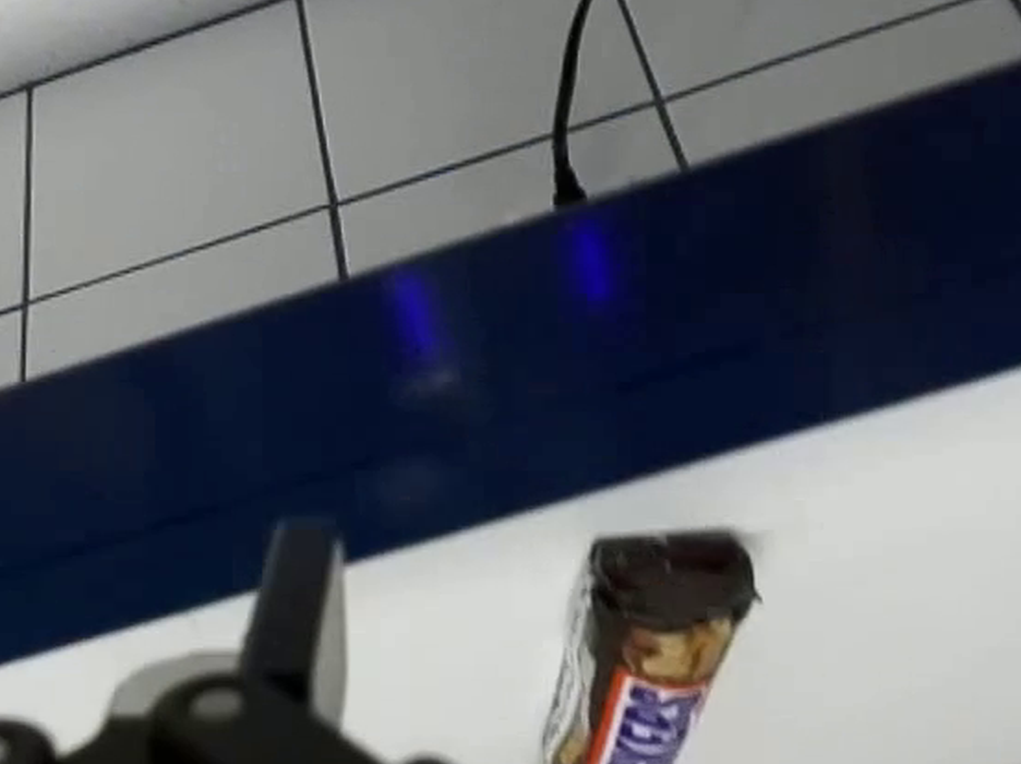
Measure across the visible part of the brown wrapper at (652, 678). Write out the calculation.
Actual span ≈ 3.3 cm
Endpoints: (562, 660), (710, 691)
Span in the image = √((710 − 562)² + (691 − 660)²) = 151 px
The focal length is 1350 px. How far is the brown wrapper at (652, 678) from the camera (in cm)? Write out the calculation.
Distance from the camera = focal length × actual span / span in the image = 1350 × 3.3 / 151 = 29.5 cm
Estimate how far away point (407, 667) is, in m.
0.301
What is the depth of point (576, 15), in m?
0.839
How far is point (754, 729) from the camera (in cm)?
36.1
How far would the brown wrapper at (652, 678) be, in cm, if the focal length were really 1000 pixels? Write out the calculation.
Distance from the camera = focal length × actual span / span in the image = 1000 × 3.3 / 151 = 21.9 cm
